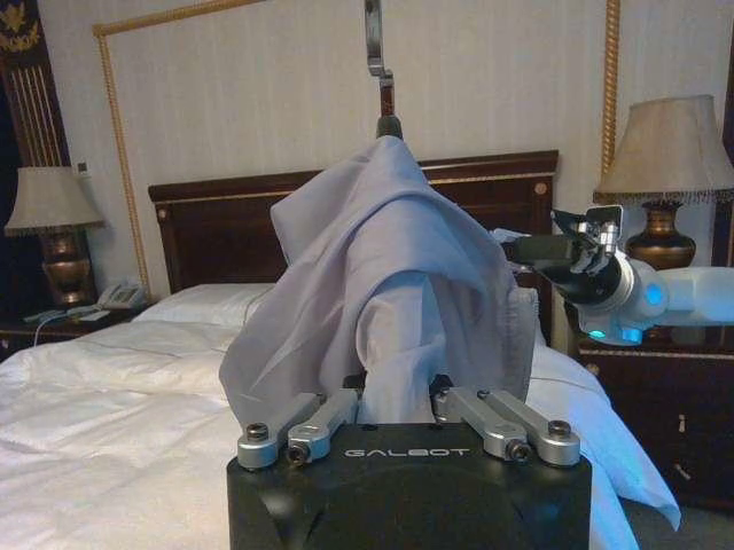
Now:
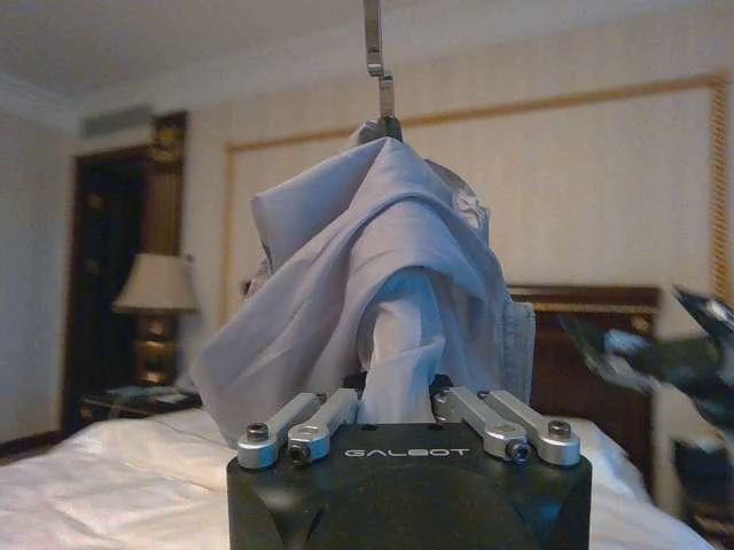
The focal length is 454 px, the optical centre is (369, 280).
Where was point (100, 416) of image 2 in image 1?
[21, 344]
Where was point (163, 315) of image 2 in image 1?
[66, 233]
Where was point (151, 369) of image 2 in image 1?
[67, 290]
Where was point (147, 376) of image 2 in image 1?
[64, 298]
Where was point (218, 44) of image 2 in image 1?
out of view
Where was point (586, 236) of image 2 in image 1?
[490, 105]
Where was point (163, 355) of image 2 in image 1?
[77, 275]
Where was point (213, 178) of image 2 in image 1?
[87, 69]
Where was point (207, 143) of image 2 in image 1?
[68, 25]
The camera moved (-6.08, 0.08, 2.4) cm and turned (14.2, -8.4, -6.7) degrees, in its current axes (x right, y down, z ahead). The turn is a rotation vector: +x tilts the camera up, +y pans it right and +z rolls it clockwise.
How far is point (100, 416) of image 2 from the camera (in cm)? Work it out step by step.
Match in image 1: (21, 344)
Lens distortion: small
Without the rotation = (21, 344) rotated by (-14.2, 8.4, 6.7) degrees = (91, 416)
Disparity in x = 91 - 100 = -9 px, too small to triangulate
Depth by eye ~ 219.2 cm
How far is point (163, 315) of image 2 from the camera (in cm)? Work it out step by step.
Match in image 1: (66, 233)
Lens distortion: small
Without the rotation = (66, 233) rotated by (-14.2, 8.4, 6.7) degrees = (156, 317)
Disparity in x = 156 - 163 = -7 px, too small to triangulate
Depth by eye ~ 254.5 cm
